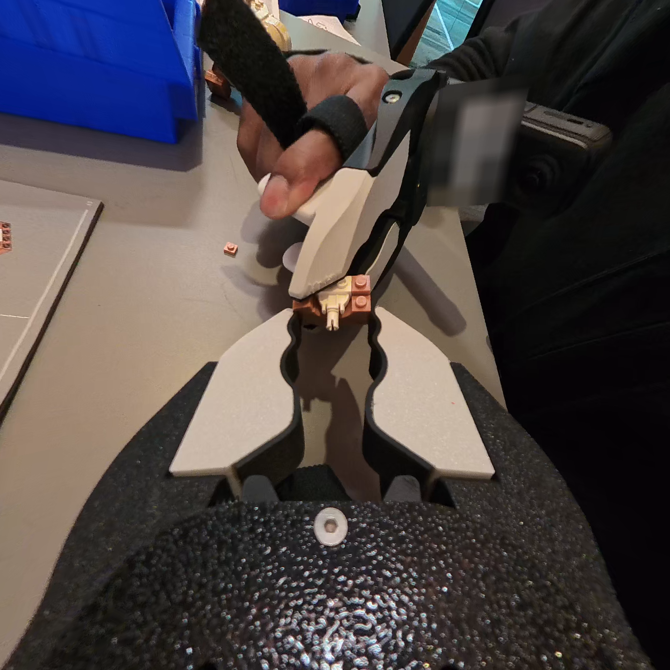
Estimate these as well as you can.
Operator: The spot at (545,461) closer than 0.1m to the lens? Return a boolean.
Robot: true
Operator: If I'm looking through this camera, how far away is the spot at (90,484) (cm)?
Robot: 13.5cm
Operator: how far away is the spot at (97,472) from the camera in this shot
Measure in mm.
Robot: 138mm
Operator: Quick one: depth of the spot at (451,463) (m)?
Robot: 0.063m
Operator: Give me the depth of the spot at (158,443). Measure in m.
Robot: 0.067m
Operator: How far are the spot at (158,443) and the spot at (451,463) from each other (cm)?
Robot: 6.8cm
